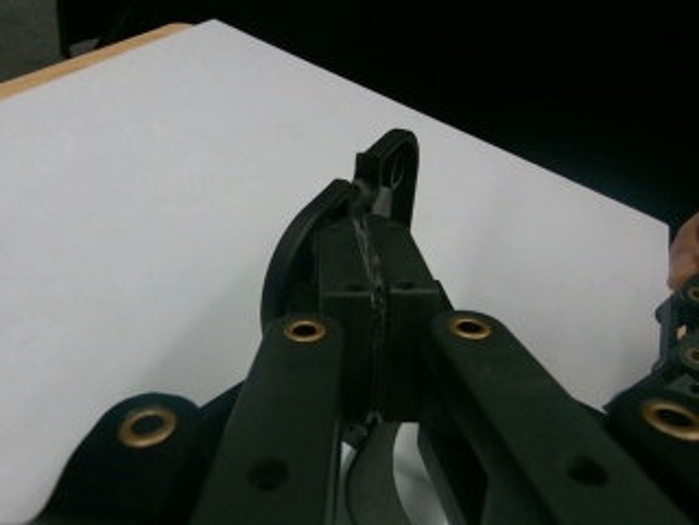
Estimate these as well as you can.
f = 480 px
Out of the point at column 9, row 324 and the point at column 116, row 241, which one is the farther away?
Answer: Farther: the point at column 116, row 241
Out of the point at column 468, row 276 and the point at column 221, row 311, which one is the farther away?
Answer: Farther: the point at column 468, row 276
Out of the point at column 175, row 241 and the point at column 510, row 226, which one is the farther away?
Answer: Farther: the point at column 510, row 226
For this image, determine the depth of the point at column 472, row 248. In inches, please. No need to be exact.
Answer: About 14 in.
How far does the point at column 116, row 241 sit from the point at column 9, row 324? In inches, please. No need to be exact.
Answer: I get 3 in.
